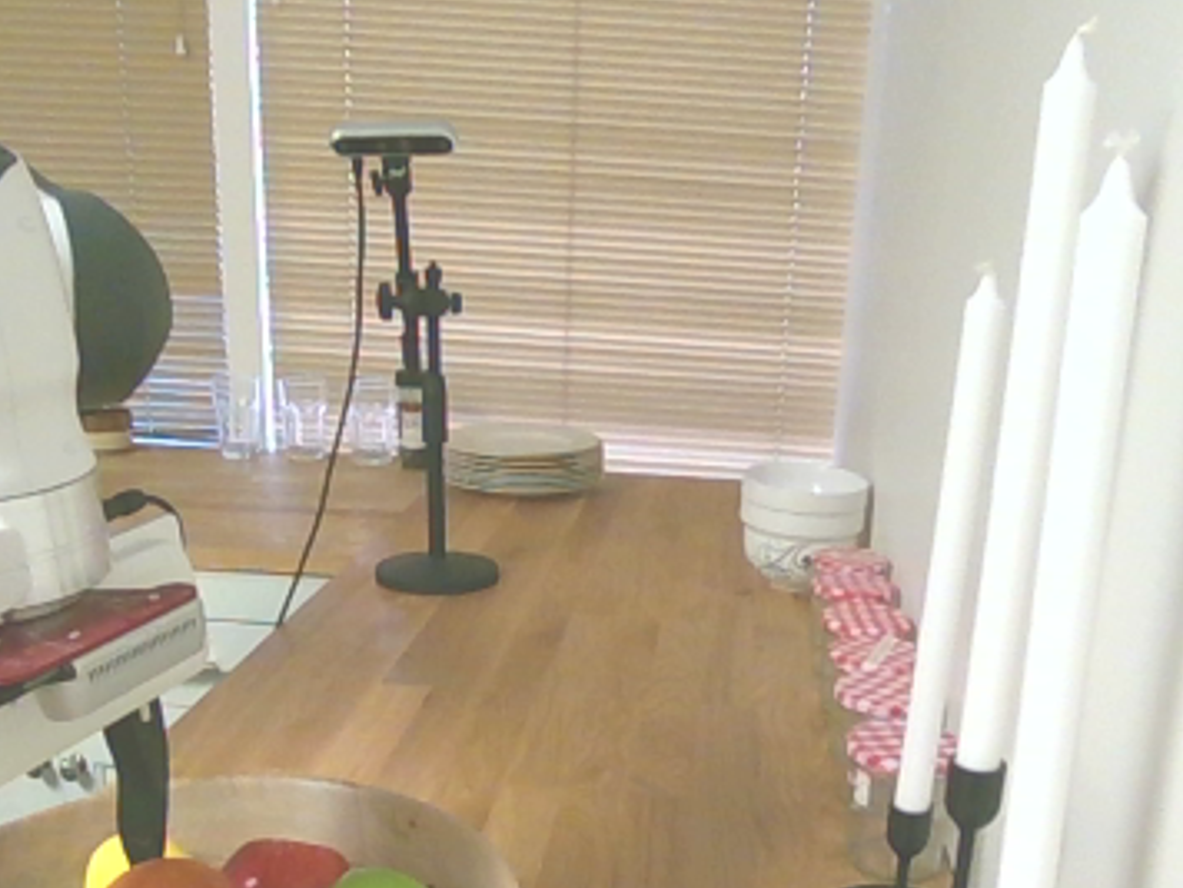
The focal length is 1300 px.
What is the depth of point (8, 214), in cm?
48.4
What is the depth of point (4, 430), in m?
0.500
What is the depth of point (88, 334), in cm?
59.3
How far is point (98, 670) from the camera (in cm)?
58.6
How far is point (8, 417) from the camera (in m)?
0.499
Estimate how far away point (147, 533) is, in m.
0.609
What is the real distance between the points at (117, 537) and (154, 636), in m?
0.049
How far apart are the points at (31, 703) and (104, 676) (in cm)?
4.0
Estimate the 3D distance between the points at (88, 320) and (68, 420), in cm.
8.6
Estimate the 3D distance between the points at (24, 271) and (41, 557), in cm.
11.0
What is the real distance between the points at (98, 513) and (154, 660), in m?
0.094
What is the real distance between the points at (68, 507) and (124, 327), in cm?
11.9
